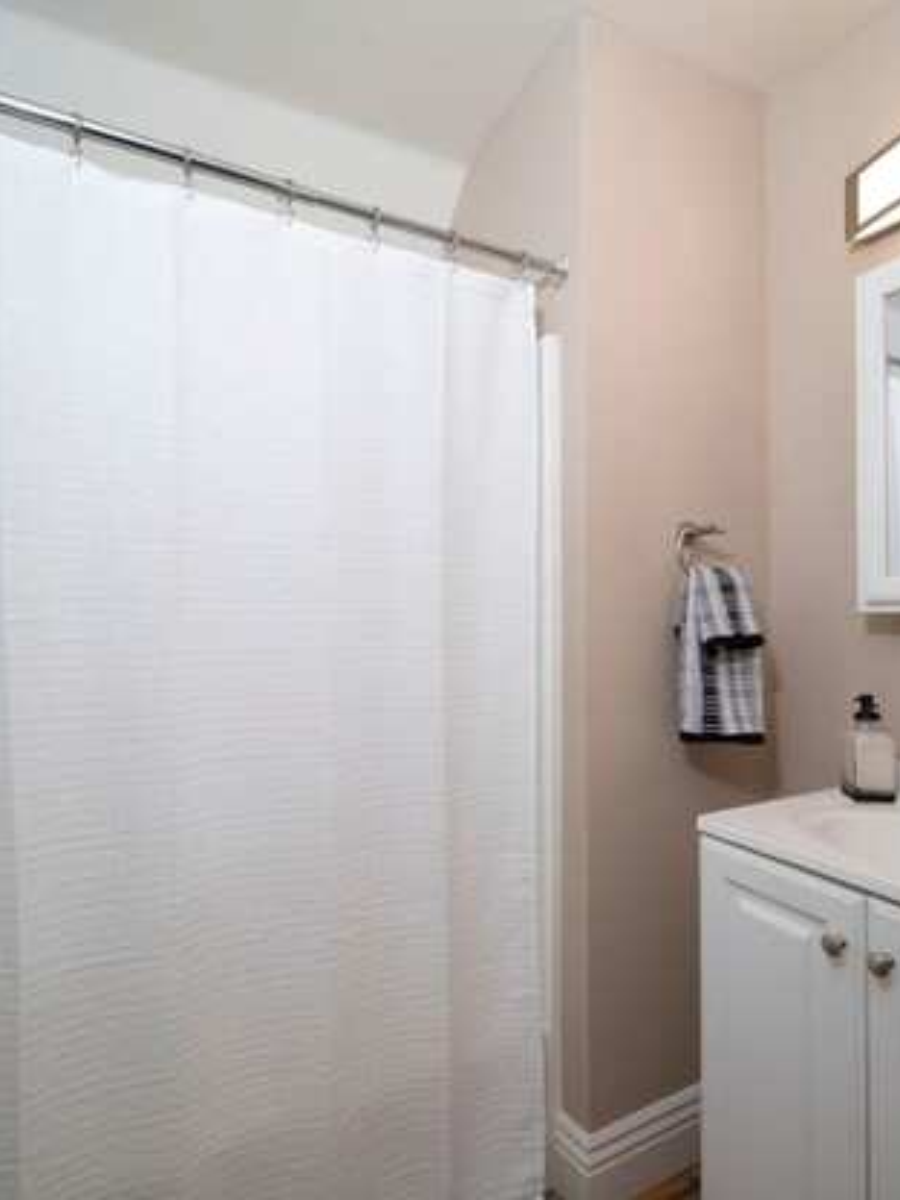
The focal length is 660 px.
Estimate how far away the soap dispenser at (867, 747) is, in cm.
118.2
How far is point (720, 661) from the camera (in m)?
1.24
